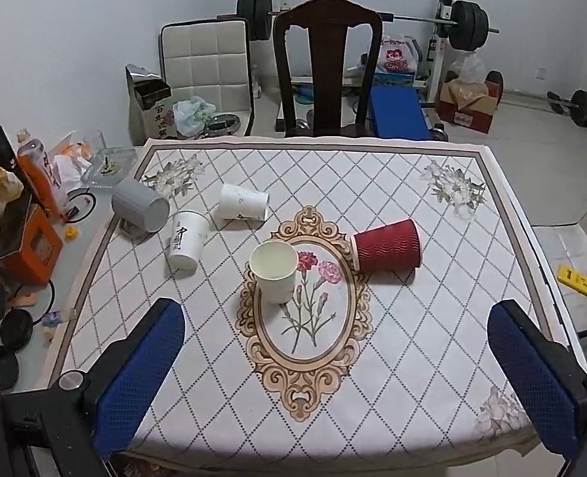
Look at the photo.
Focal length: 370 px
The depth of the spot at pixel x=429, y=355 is 20.7 inches.
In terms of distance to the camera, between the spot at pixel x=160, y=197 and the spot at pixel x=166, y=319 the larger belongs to the spot at pixel x=160, y=197.
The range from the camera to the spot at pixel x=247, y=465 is 18.1 inches.
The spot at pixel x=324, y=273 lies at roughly 25.1 inches from the camera.
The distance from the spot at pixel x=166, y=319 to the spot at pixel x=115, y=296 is 23.3 inches.
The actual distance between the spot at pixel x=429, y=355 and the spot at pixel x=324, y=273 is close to 8.9 inches.
